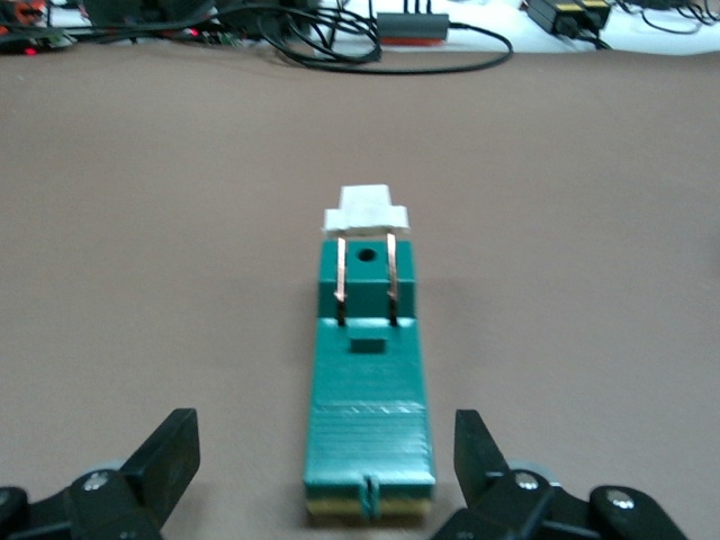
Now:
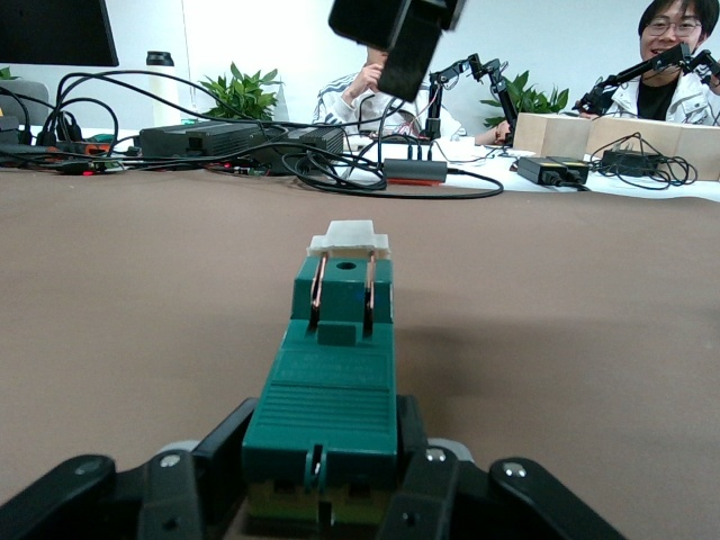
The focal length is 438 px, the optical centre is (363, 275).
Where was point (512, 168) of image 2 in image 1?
[522, 6]
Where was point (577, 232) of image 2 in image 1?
[592, 121]
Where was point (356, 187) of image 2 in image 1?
[346, 61]
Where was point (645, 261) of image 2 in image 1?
[660, 164]
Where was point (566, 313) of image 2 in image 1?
[576, 248]
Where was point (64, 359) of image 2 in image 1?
[98, 348]
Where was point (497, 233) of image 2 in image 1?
[507, 129]
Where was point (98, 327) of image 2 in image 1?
[118, 303]
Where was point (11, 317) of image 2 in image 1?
[27, 296]
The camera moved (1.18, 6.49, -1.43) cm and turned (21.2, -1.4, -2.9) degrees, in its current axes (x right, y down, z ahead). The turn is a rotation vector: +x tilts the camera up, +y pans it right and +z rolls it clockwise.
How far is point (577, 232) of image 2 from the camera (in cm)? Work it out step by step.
In image 1: (592, 121)
Lens distortion: small
Without the rotation = (592, 121) rotated by (-21.2, 1.4, 2.9) degrees = (597, 299)
Shift in y = 299 - 232 = 67 px
Pixels from centre = 299 - 275 = 24 px
Depth = (focal length * move down - pixels from centre * move ahead) / shift = (438 * 6.49 - 24 * (-1.43)) / 67 = (2842.62 - (-34.32)) / 67 = 2876.94 / 67 = 42.9 cm
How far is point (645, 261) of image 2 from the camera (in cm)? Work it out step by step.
In image 1: (660, 164)
Lens distortion: small
Without the rotation = (660, 164) rotated by (-21.2, 1.4, 2.9) degrees = (672, 344)
Shift in y = 344 - 261 = 83 px
Pixels from centre = 344 - 275 = 69 px
Depth = (focal length * move down - pixels from centre * move ahead) / shift = (438 * 6.49 - 69 * (-1.43)) / 83 = (2842.62 - (-98.67)) / 83 = 2941.29 / 83 = 35.4 cm
